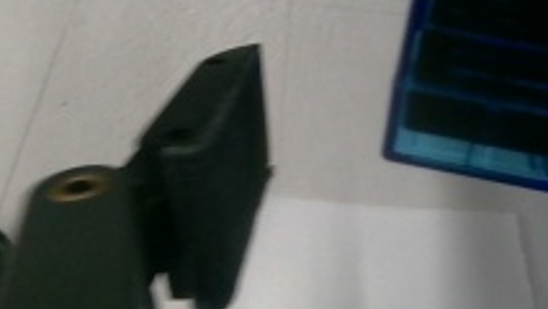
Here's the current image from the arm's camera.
### Camera-wise, the spot at column 443, row 230 or the spot at column 297, row 29, which is closer?
(a) the spot at column 297, row 29
(b) the spot at column 443, row 230
b

### The spot at column 168, row 55 or the spot at column 204, row 207: which one is farther away from the camera?
(a) the spot at column 204, row 207
(b) the spot at column 168, row 55
b

### Say the depth of the spot at column 330, row 173.
(a) 21.1 cm
(b) 5.1 cm
(c) 10.4 cm
a

### How far from the spot at column 330, row 173 is the spot at column 281, row 189?
1.9 cm

### Is the spot at column 402, row 196 more than 10 cm from where the picture was taken?
(a) No
(b) Yes
b

